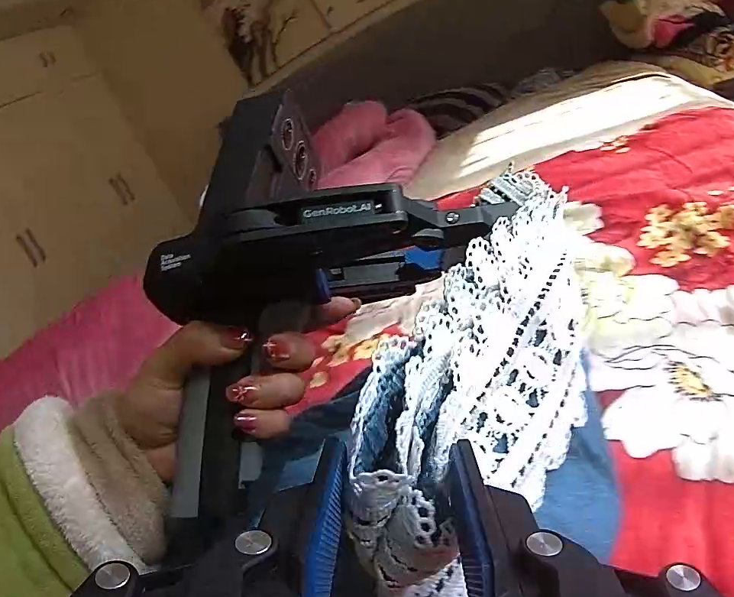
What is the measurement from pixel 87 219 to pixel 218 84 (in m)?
1.128

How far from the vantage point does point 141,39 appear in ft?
8.283

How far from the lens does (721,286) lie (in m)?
0.245

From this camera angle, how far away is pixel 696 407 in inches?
7.54

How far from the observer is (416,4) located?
191.5cm

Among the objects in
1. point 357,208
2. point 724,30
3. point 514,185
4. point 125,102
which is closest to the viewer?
point 357,208

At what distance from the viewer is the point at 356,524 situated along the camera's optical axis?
0.124 m

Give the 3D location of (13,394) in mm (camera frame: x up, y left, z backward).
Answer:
(-156, 655, -669)

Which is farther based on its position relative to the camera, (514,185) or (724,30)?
(724,30)

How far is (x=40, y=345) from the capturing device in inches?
29.13

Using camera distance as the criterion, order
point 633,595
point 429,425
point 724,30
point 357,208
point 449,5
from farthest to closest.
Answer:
point 449,5 > point 724,30 > point 357,208 > point 429,425 > point 633,595

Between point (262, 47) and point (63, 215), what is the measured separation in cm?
149.8

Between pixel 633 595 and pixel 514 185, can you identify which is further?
pixel 514 185

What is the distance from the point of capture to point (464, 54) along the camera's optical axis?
188.2 cm

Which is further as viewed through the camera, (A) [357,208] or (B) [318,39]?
(B) [318,39]

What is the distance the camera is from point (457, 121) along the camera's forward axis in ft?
5.477

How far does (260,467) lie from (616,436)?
179mm

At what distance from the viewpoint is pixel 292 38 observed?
90.39 inches

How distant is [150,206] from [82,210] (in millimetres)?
537

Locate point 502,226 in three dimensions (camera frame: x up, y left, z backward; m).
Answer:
(0.030, -0.055, -0.184)

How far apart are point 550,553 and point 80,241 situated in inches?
115.56

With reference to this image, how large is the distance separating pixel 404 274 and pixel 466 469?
0.168m

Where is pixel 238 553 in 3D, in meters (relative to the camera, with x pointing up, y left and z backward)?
(-0.044, 0.024, -0.072)
